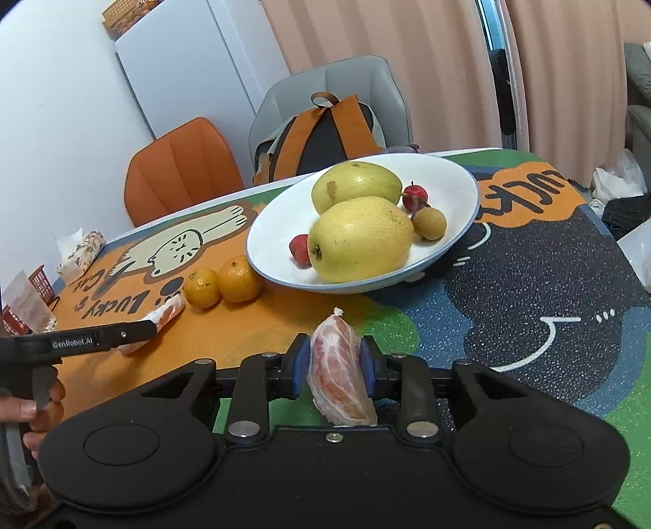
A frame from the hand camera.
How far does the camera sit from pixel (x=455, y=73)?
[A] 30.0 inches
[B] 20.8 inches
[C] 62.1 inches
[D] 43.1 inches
[D] 43.1 inches
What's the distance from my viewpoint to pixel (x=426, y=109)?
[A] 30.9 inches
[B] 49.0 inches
[B] 49.0 inches
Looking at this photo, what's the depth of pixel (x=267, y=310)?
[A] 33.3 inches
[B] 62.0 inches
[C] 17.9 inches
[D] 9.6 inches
[D] 9.6 inches
